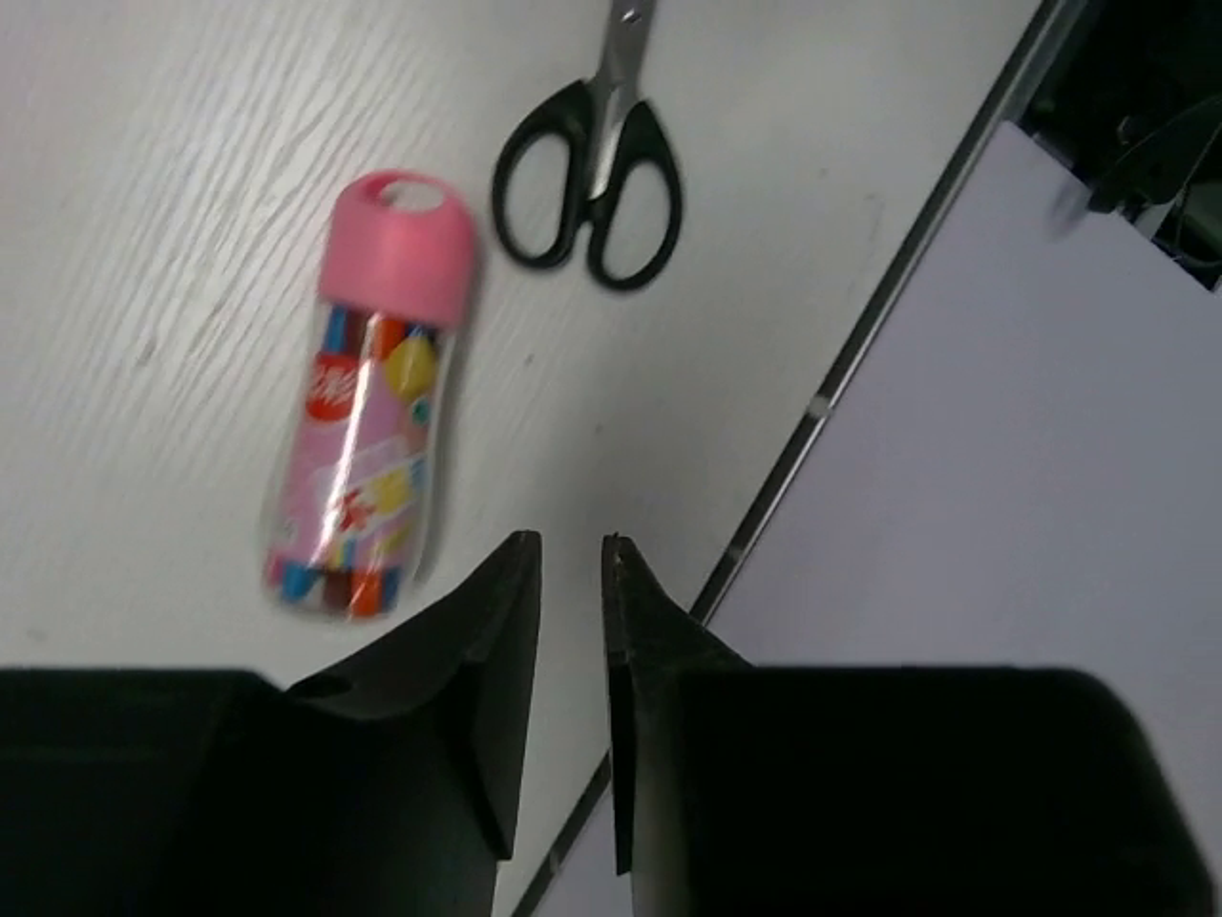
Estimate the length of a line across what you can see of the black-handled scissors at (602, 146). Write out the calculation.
Physical size ≈ 5.4 cm
Opposite edges: (506, 146), (669, 146)
Size in pixels = 669 − 506 = 163 px
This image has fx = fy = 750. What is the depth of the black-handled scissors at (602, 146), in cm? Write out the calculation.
Depth = focal length × physical size / size in pixels = 750 × 5.4 / 163 = 24.8 cm
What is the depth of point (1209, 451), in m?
0.32
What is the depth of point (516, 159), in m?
0.24
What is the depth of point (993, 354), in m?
0.29
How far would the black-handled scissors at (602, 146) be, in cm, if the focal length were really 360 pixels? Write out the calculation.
Depth = focal length × physical size / size in pixels = 360 × 5.4 / 163 = 11.9 cm
